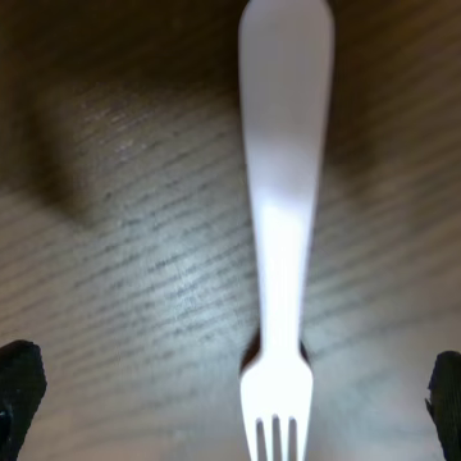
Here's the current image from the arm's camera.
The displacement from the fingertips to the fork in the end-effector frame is 1 centimeter right, 7 centimeters up and 4 centimeters forward.
